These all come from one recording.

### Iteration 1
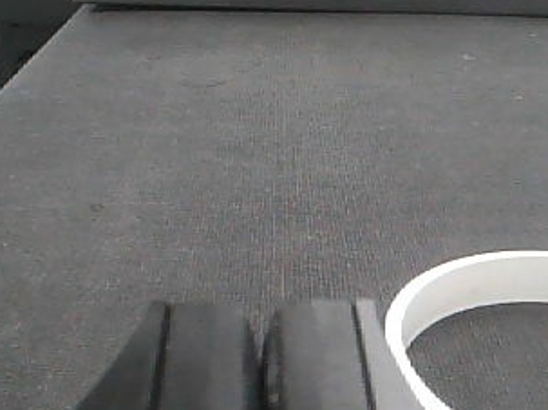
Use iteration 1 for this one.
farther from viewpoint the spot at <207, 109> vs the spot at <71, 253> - The spot at <207, 109>.
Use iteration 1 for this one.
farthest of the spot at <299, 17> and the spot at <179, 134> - The spot at <299, 17>.

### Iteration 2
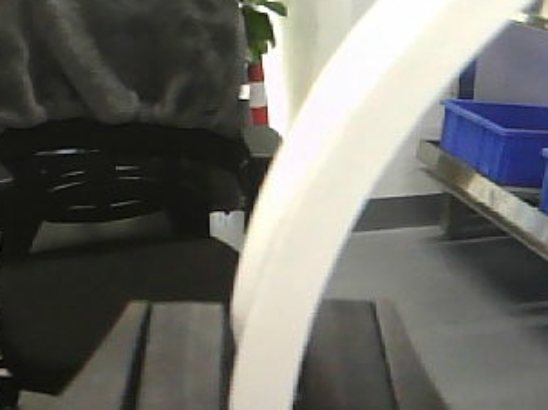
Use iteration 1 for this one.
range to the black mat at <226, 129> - 63.7 centimetres.
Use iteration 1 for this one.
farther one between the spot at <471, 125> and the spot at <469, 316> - The spot at <471, 125>.
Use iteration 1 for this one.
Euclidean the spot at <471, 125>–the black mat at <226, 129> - 17.9 centimetres.
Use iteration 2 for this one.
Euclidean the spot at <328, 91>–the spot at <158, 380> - 3.3 centimetres.
